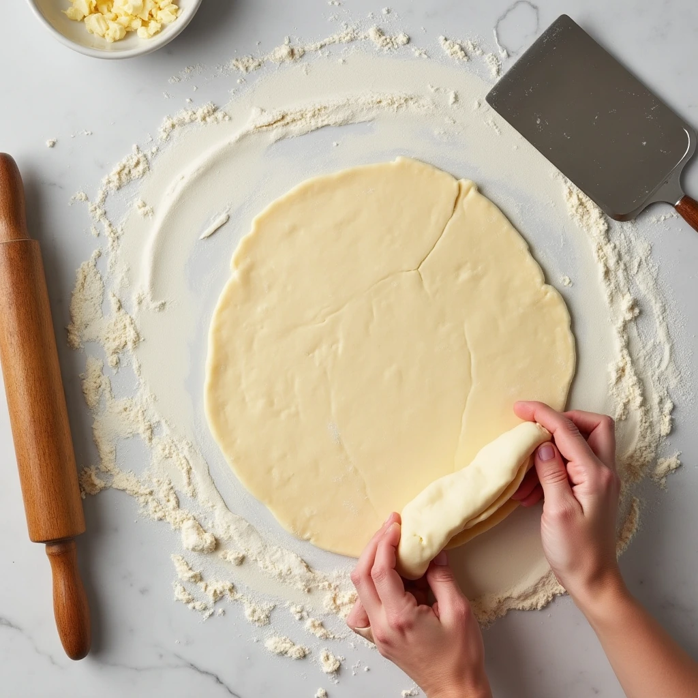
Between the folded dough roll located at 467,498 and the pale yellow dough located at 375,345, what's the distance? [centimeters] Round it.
14
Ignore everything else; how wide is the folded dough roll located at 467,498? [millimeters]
52
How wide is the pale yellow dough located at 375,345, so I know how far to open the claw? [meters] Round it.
0.30
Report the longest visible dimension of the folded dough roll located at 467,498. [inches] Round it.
6
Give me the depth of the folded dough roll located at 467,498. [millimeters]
739
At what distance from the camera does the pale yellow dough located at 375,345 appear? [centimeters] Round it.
79
